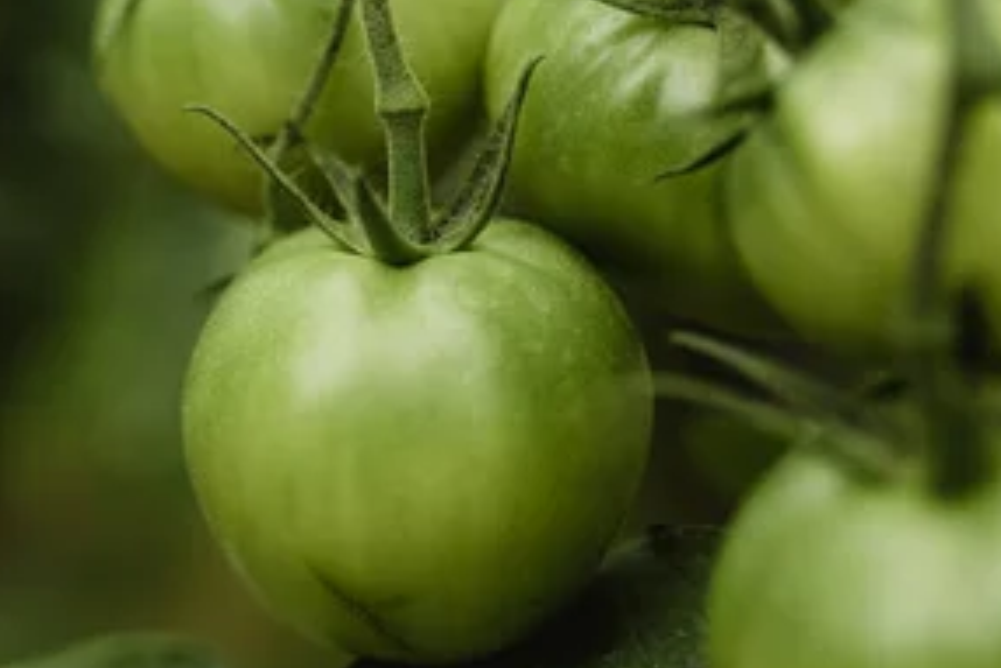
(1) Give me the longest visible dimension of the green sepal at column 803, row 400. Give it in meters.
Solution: 0.027 meters
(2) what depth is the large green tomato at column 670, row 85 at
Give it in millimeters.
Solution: 409 millimeters
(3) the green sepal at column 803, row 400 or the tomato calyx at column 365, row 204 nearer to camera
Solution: the green sepal
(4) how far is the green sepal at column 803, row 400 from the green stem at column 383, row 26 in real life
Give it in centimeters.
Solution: 10.5 centimeters
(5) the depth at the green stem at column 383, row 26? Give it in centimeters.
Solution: 42.5 centimeters
